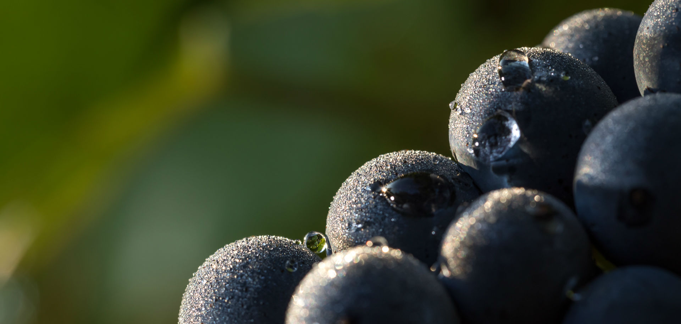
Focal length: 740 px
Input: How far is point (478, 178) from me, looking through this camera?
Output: Looking through the camera, point (478, 178) is about 2.6 inches away.
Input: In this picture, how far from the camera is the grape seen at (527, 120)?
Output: The grape seen at (527, 120) sits 2.4 inches from the camera.
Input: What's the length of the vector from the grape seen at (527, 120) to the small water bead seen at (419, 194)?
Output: The grape seen at (527, 120) and the small water bead seen at (419, 194) are 0.4 inches apart.
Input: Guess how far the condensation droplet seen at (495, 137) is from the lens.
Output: The condensation droplet seen at (495, 137) has a depth from the camera of 2.5 inches.
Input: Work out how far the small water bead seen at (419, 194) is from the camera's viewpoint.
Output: Seen from the camera, the small water bead seen at (419, 194) lies at a depth of 2.5 inches.
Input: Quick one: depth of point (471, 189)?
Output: The range from the camera to point (471, 189) is 2.6 inches.
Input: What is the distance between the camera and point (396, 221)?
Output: Point (396, 221) appears at a camera distance of 2.5 inches.
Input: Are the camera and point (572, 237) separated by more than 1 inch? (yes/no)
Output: Yes
